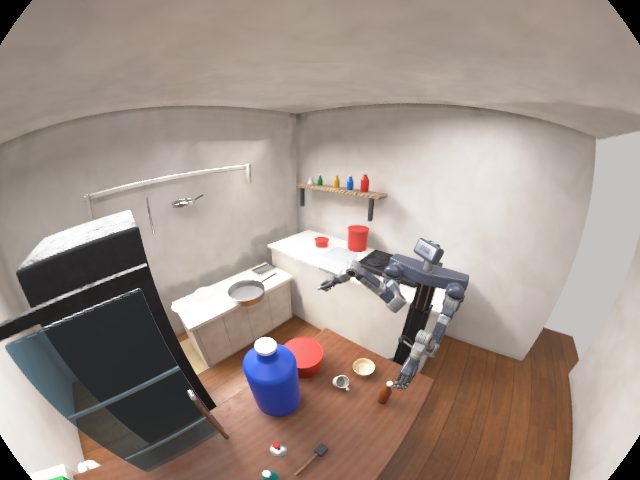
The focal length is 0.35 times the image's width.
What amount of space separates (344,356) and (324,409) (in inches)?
17.13

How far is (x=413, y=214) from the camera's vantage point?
7.811 ft

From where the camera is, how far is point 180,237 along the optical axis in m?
2.205

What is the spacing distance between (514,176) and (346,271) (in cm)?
194.7

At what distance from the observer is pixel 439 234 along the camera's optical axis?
88.10 inches

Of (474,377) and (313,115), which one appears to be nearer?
(474,377)

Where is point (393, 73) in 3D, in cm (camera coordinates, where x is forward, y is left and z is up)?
(124.1, -52.2, 118.2)

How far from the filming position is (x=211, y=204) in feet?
7.952

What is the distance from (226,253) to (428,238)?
2.471 meters

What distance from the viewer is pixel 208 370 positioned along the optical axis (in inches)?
76.40

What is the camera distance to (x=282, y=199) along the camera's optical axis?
10.768ft

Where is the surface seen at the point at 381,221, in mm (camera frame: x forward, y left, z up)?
(2674, -748, 225)

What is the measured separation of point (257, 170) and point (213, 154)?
673 mm

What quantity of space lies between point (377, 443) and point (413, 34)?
78.94 inches

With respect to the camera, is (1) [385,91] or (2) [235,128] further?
(2) [235,128]

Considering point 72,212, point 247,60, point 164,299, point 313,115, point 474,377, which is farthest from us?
point 313,115

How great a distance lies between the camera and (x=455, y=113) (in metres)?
1.730

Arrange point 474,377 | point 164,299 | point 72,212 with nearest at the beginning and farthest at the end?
point 72,212 → point 474,377 → point 164,299

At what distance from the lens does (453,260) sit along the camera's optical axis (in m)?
2.197

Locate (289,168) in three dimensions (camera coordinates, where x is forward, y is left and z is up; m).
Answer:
(3.225, 0.454, 1.063)

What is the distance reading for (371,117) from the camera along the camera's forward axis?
2.336 meters

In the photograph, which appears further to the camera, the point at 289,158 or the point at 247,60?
the point at 289,158

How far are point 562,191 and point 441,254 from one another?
171.2 cm
